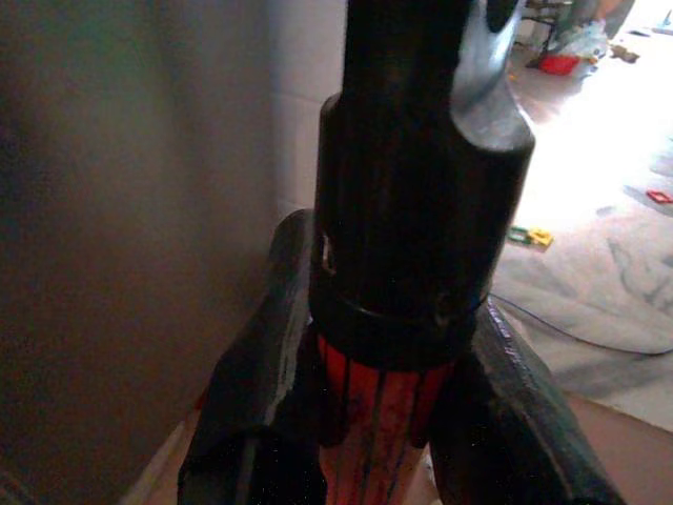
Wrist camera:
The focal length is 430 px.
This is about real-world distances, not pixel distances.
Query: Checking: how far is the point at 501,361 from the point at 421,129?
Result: 1.4 in
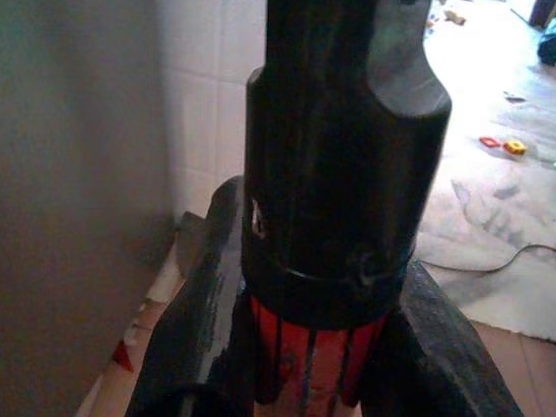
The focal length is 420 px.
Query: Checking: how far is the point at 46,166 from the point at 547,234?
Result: 54.4 in
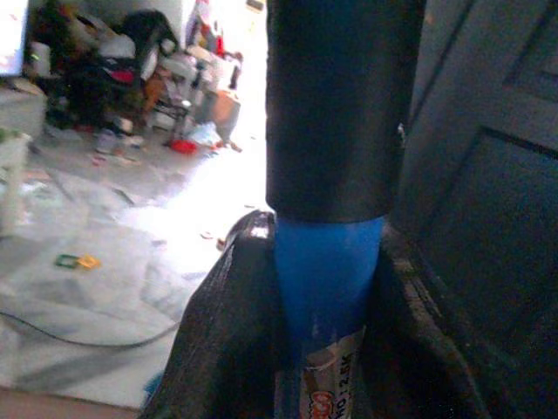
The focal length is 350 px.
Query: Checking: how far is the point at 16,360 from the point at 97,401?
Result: 9.1 in
